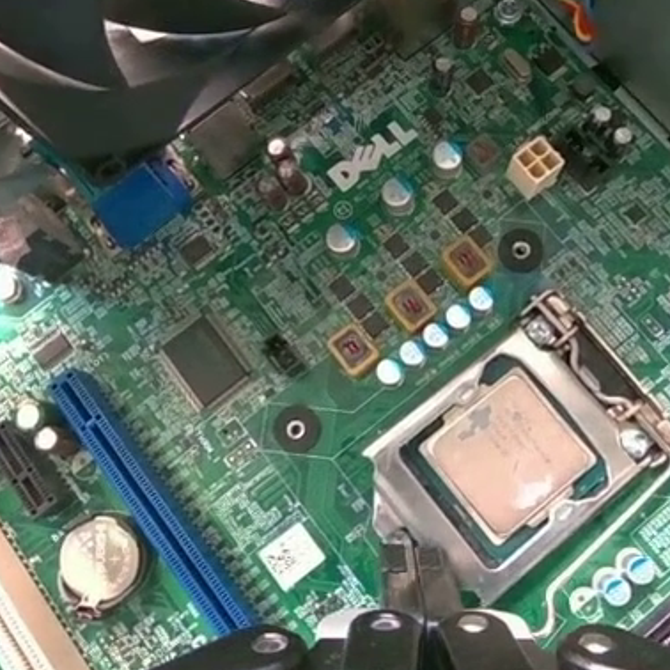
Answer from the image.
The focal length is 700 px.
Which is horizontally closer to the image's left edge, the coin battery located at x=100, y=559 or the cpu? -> the coin battery
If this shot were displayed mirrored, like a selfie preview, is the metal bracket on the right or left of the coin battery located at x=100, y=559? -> left
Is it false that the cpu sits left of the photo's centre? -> yes
